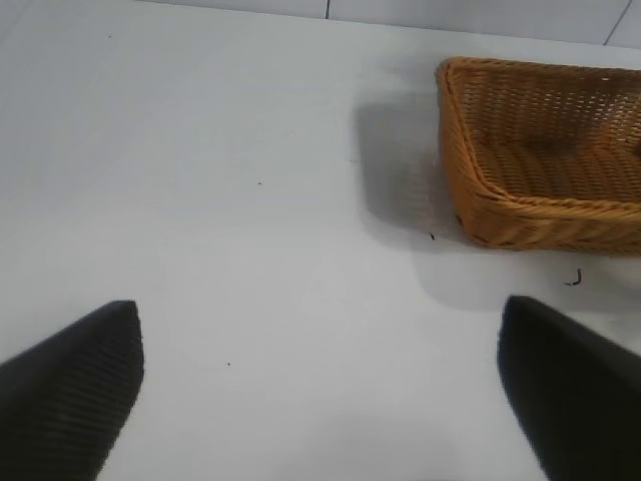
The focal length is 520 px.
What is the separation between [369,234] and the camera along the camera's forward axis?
0.469 metres

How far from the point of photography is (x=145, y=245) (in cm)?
43.6

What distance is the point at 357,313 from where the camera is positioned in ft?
1.371

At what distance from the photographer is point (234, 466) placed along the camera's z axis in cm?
33.9

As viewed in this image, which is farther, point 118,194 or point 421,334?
point 118,194

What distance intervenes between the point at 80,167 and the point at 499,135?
0.415m

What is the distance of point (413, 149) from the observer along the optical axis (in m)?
0.545

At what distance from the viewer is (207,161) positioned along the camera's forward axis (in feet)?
1.650

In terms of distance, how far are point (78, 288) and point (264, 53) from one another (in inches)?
13.96

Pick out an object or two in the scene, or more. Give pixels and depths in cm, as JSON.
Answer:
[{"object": "basket", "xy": [541, 161], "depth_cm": 52.7}]

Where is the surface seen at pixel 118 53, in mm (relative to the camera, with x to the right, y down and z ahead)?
(-236, -197, 591)

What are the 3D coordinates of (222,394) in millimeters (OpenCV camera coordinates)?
(-73, 118, 366)

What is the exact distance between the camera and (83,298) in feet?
1.311

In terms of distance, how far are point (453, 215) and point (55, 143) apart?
385mm

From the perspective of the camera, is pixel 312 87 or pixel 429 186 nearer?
pixel 429 186

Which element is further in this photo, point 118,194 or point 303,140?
point 303,140

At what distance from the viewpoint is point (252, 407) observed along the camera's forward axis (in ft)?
1.191

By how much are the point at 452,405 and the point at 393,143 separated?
0.909ft
